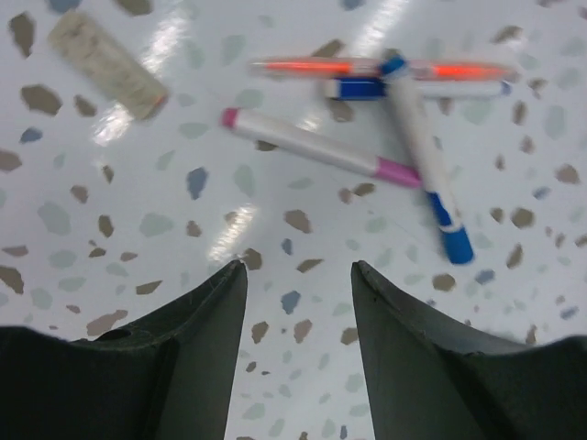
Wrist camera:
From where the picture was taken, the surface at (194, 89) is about 196 millimeters away.
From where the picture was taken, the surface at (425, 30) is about 202 millimeters away.
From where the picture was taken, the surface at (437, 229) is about 248 millimeters away.
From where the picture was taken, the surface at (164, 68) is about 190 millimeters away.
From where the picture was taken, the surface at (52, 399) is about 40 millimeters away.
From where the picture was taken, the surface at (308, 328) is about 261 millimeters away.
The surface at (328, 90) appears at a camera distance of 196 millimeters.
